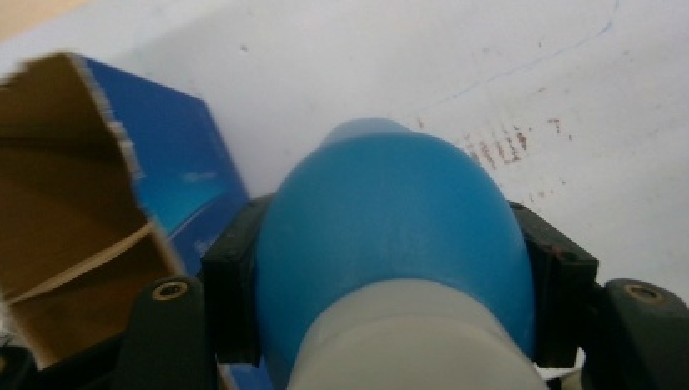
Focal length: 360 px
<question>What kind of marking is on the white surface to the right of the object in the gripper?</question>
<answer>Small reddish-brown smudges</answer>
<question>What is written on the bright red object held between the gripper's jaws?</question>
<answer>The held object is blue and white, not red</answer>
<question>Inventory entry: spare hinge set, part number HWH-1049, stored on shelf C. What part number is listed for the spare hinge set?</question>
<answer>HWH-1049</answer>
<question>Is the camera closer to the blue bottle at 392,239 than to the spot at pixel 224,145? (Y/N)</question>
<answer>Y.</answer>
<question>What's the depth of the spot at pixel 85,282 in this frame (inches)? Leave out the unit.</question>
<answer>9.7</answer>
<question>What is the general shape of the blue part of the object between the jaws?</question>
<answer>Rounded, like a dome</answer>
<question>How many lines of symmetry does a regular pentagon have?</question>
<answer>A regular pentagon has five lines of symmetry.</answer>
